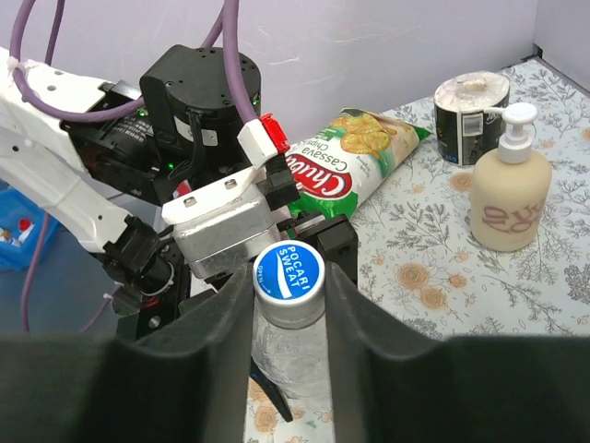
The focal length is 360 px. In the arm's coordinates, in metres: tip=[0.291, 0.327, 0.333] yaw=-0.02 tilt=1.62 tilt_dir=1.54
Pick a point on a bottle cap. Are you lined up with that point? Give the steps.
Bottle cap: pixel (289, 268)
Going straight down, the gripper lands at: (291, 272)
Gap right in the image ≈ 0.004 m
Gap up in the image ≈ -0.009 m
Image right, in the arm's axes = (cos(yaw), sin(yaw)) = (cos(-0.02), sin(-0.02)) = (1.000, -0.020)
Image up, in the arm's axes = (-sin(yaw), cos(yaw)) = (0.020, 1.000)
Move = gap right * image right + gap up * image up = 0.004 * (1.000, -0.020) + (-0.009) * (0.020, 1.000) = (0.004, -0.009) m
New position = tip + move = (0.291, 0.327) + (0.004, -0.009) = (0.295, 0.318) m
Distance to move = sqrt(0.004^2 + (-0.009)^2) = 0.010 m
Lined up (within 0.02 m)? 0.010 < 0.02, so yes
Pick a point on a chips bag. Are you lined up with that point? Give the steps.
Chips bag: pixel (338, 166)
Going straight down, the gripper lands at: (291, 272)
Gap right in the image ≈ -0.003 m
Gap up in the image ≈ 0.343 m
Image right, in the arm's axes = (cos(yaw), sin(yaw)) = (cos(-0.02), sin(-0.02)) = (1.000, -0.020)
Image up, in the arm's axes = (-sin(yaw), cos(yaw)) = (0.020, 1.000)
Move = gap right * image right + gap up * image up = -0.003 * (1.000, -0.020) + 0.343 * (0.020, 1.000) = (0.004, 0.343) m
New position = tip + move = (0.291, 0.327) + (0.004, 0.343) = (0.295, 0.670) m
Distance to move = sqrt(0.004^2 + 0.343^2) = 0.343 m
Lined up (within 0.02 m)? 0.343 >= 0.02, so no
